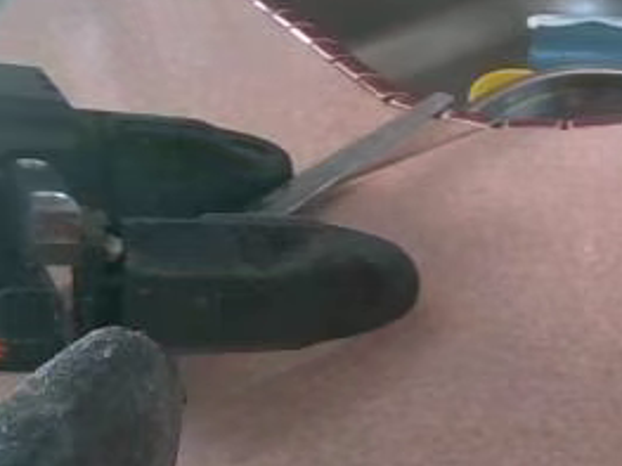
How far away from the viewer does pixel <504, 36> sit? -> Around 679 millimetres
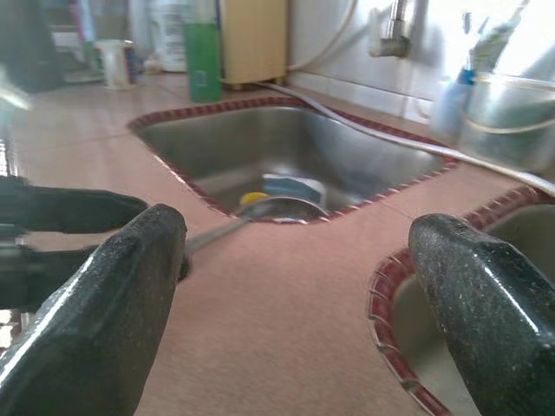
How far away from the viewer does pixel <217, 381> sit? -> Around 167 millimetres
